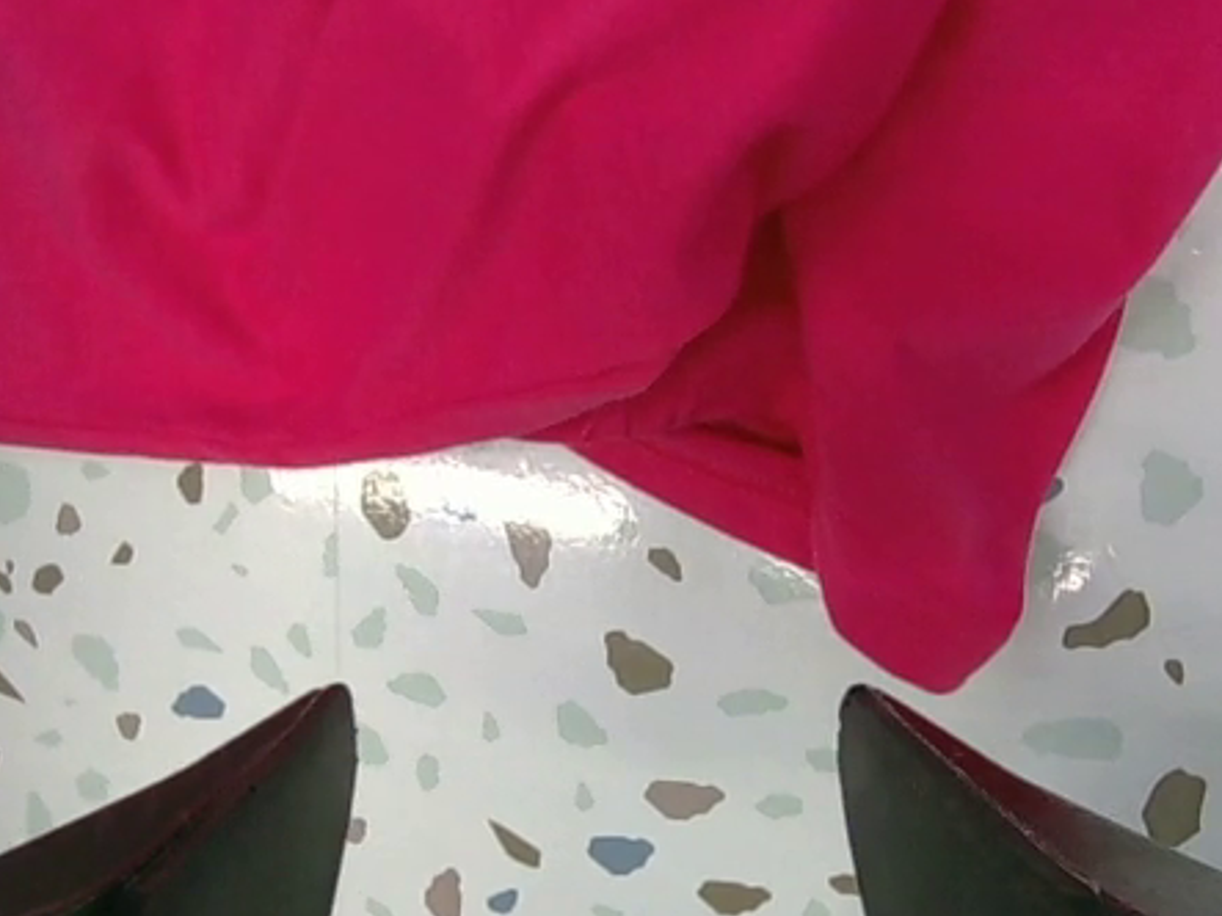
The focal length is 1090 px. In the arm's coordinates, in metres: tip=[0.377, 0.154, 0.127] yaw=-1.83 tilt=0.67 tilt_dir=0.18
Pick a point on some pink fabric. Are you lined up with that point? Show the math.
Pink fabric: pixel (235, 280)
Where the gripper would land if it went straight down: (752, 530)
Gap right in the image ≈ -0.132 m
Gap up in the image ≈ 0.055 m
Image right, in the arm's axes = (cos(yaw), sin(yaw)) = (cos(-1.83), sin(-1.83)) = (-0.256, -0.967)
Image up, in the arm's axes = (-sin(yaw), cos(yaw)) = (0.967, -0.256)
Move = gap right · image right + gap up · image up = -0.132 · (-0.256, -0.967) + 0.055 · (0.967, -0.256) = (0.087, 0.114) m
New position = tip + move = (0.377, 0.154) + (0.087, 0.114) = (0.464, 0.268) m
Distance to move = √(0.087² + 0.114²) = 0.143 m
Lined up (within 0.02 m)? 0.143 ≥ 0.02, so no
